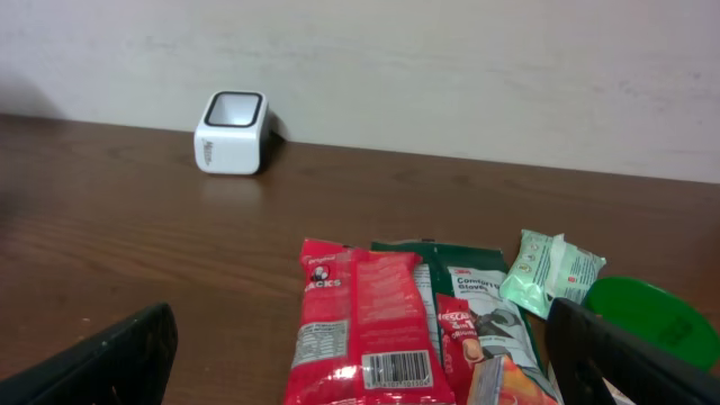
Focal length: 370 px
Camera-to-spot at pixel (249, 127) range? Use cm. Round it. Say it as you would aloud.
Fifty centimetres.
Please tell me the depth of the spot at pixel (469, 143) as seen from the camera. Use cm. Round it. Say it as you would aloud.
Fifty-nine centimetres.
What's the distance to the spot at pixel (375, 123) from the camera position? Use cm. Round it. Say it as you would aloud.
Sixty centimetres.
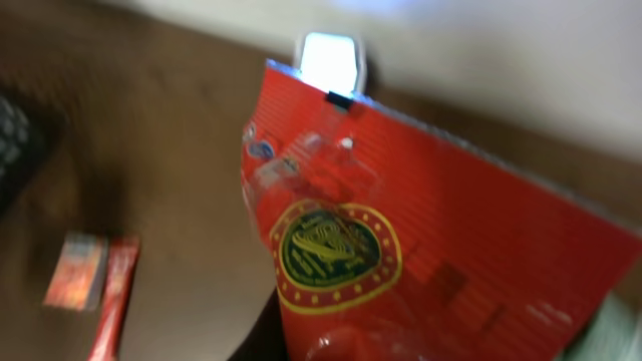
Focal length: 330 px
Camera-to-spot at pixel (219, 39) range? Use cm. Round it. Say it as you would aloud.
Fifty-four centimetres.
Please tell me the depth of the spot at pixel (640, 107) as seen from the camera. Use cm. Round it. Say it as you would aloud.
Thirty-eight centimetres.
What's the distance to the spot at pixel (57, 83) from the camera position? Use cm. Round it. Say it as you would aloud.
Fifty-two centimetres.
